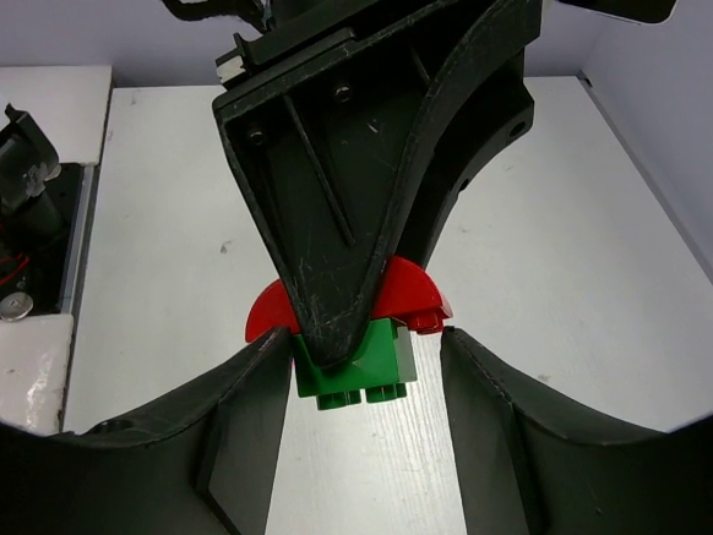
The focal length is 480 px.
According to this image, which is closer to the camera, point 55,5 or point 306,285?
point 306,285

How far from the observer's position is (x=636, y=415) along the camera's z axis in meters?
0.459

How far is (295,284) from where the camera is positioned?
0.140 metres

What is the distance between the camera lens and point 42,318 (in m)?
0.454

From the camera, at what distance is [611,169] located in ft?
2.156

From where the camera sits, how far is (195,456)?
71mm

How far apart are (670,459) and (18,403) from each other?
496mm

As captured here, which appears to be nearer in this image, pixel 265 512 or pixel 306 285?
pixel 265 512

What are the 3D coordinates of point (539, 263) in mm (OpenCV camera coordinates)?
(211, -4, 552)

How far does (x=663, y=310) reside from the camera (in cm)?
53.2

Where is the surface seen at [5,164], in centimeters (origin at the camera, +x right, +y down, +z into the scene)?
(-28.5, -8.4, 39.3)

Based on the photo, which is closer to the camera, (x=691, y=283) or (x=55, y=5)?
(x=691, y=283)

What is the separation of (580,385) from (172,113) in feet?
1.916

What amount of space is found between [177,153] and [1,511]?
606mm

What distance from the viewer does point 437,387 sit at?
0.456 metres

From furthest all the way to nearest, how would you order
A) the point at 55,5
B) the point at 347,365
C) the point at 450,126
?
1. the point at 55,5
2. the point at 450,126
3. the point at 347,365

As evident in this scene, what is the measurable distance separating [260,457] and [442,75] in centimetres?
10.6

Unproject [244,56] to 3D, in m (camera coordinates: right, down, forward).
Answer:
(-0.034, -0.063, 0.145)

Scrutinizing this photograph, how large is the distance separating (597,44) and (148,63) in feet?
2.274

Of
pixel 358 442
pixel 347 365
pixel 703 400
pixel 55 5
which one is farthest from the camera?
pixel 55 5

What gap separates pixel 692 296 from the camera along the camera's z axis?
546mm

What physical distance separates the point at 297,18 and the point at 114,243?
0.436 meters

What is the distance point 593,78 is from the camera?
0.791 meters
